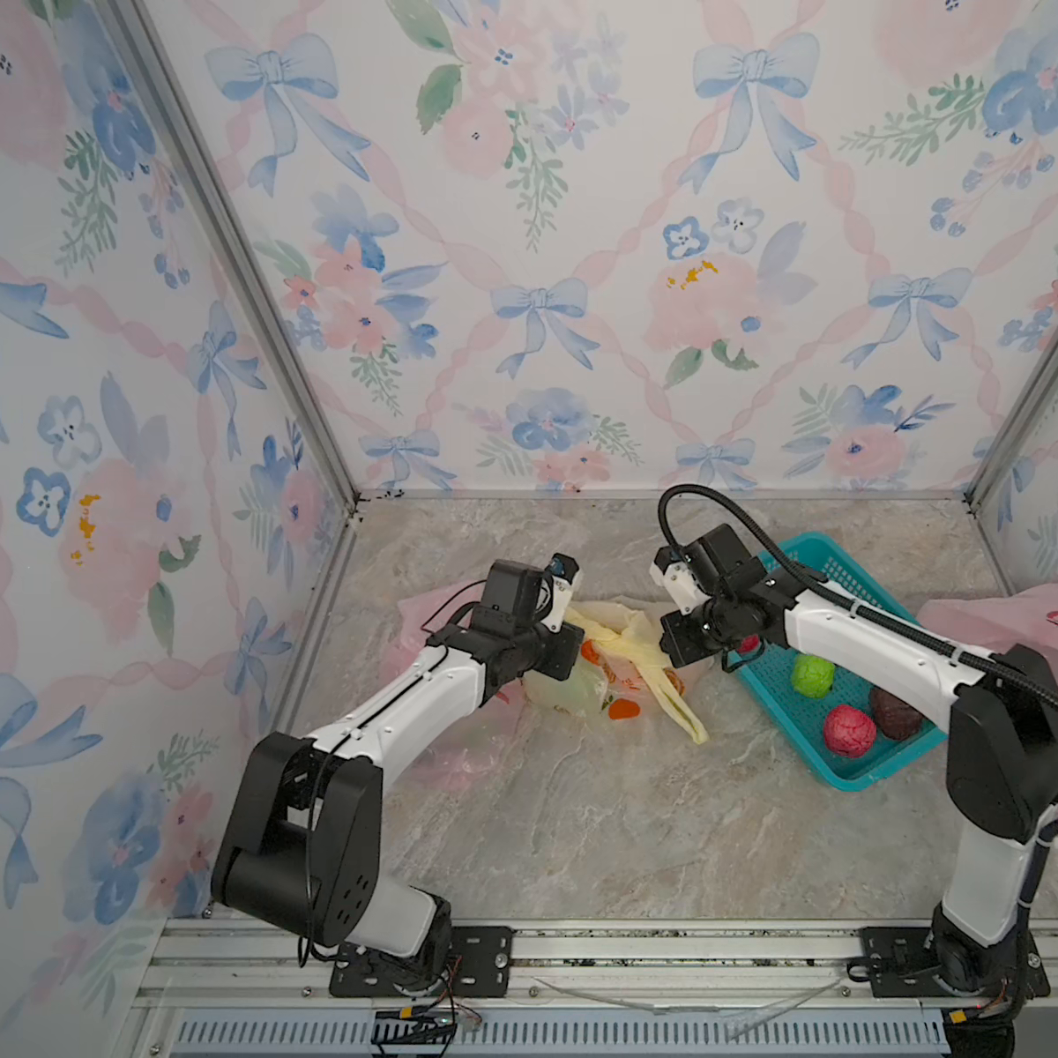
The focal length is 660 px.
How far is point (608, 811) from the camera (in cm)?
87.3
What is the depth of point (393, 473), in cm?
124.2
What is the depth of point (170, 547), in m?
0.777
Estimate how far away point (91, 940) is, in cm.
67.4
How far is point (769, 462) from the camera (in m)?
1.232
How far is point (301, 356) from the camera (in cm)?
104.5
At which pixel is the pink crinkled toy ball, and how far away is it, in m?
(849, 730), 0.876 m
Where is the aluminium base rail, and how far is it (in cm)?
(776, 978), 75.5 cm
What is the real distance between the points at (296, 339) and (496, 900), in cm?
86.6
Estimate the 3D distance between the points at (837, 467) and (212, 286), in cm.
103.3
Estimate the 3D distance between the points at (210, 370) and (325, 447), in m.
0.289
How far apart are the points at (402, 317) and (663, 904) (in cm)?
90.0
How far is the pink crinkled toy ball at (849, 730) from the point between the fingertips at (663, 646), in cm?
27.0
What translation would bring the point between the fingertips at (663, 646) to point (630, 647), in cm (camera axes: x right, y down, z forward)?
-4.5, 0.0, -1.2
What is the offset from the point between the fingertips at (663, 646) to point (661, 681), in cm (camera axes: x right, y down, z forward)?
-0.3, 4.7, -0.9
